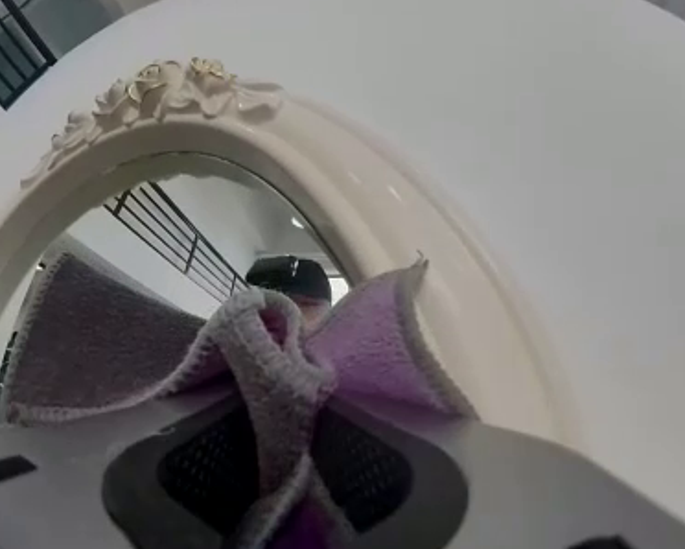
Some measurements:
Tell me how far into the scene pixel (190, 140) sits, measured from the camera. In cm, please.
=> 18 centimeters.
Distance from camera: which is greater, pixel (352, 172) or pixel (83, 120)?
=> Pixel (83, 120).
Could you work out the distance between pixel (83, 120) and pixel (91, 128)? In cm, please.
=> 2 centimeters.
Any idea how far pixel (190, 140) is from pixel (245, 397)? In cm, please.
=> 19 centimeters.
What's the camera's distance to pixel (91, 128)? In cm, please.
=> 17 centimeters.
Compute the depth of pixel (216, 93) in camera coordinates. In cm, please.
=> 15 centimeters.
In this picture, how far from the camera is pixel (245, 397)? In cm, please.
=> 9 centimeters.
